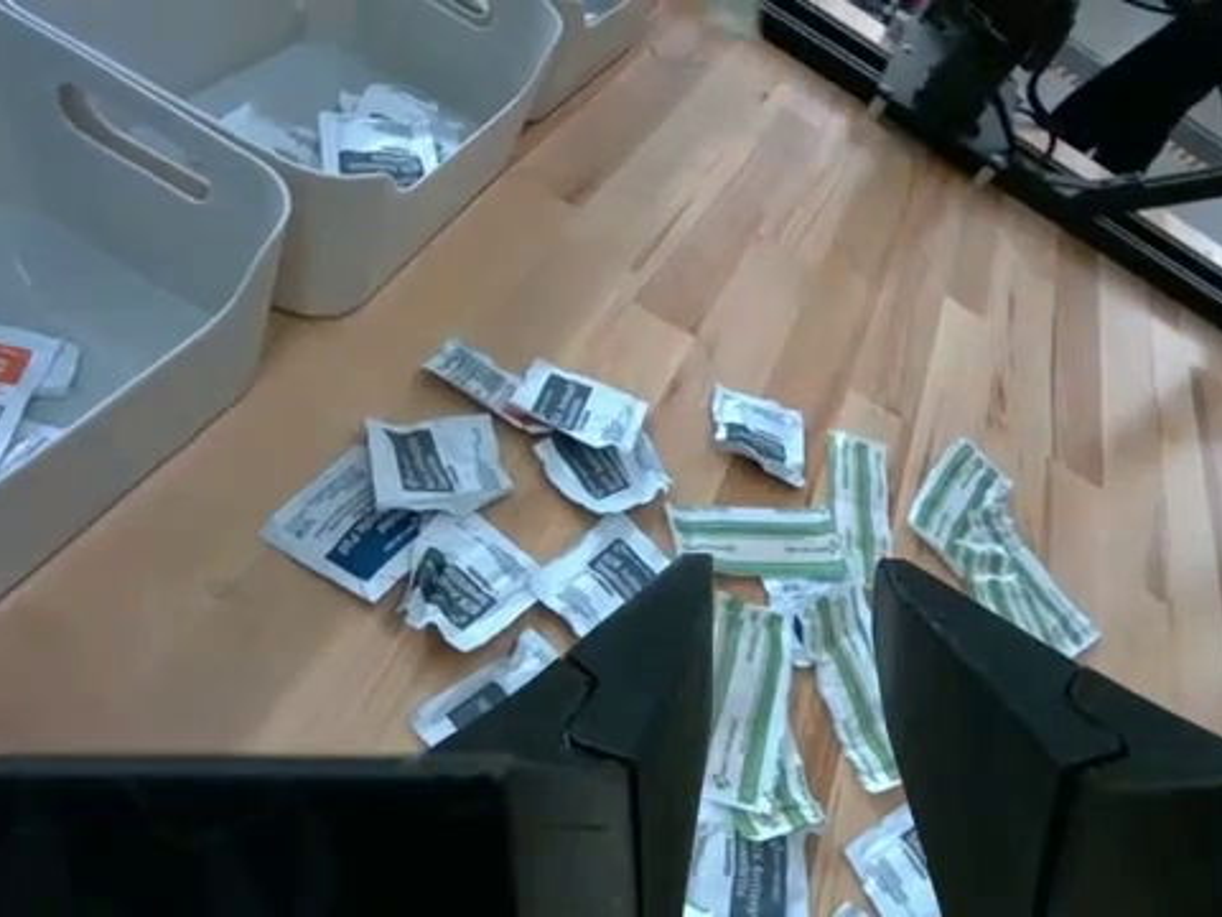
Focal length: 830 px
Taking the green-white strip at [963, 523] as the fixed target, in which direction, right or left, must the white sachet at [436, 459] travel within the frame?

Right.

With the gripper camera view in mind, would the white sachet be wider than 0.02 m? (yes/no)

Yes.

